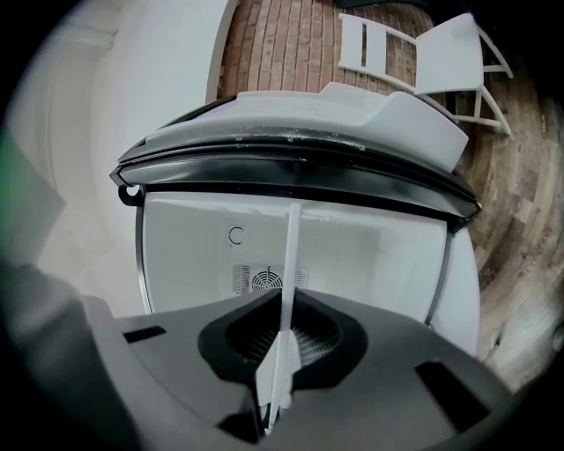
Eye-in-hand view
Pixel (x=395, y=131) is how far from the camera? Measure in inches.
That's 3.1 inches.

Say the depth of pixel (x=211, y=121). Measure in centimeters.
Roughly 8.7 centimeters from the viewpoint.

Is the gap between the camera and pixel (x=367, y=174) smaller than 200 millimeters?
yes

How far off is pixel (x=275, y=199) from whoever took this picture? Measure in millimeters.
Roughly 119 millimeters.

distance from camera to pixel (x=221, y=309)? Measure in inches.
Looks like 2.5 inches.

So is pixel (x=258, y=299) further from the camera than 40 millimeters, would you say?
yes

